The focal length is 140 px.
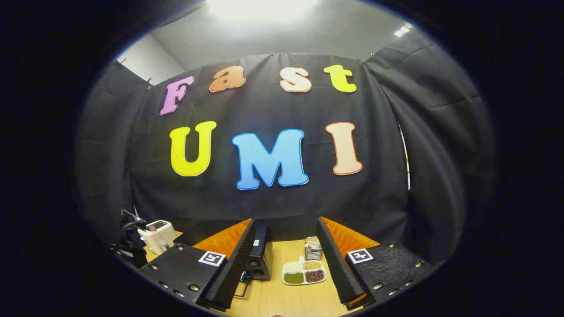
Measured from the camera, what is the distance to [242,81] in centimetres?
70.6

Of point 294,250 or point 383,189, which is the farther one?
point 383,189

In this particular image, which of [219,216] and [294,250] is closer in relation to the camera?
[294,250]

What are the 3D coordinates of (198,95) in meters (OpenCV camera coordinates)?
(-0.538, -0.481, 0.685)

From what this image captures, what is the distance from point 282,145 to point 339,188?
1.222 feet

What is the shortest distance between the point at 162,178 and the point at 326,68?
1317 mm

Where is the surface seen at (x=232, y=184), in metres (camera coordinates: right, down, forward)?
(-0.248, 0.128, 0.655)

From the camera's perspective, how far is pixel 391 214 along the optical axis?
2.016 ft

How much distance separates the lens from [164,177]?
0.600 meters

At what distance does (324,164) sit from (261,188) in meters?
0.335

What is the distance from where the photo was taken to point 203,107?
67.8 centimetres

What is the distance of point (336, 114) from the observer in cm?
70.0

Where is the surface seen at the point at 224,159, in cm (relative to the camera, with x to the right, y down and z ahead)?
(-29.1, -1.2, 66.0)

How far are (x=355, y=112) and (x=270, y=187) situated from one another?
0.674 meters

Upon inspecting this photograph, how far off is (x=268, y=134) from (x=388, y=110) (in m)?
0.796

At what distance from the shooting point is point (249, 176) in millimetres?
654

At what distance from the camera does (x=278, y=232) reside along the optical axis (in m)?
0.638

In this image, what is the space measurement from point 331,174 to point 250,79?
2.562ft

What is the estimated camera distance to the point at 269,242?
1.578 feet

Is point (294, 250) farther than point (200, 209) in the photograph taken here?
No

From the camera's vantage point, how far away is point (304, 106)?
70.1 centimetres
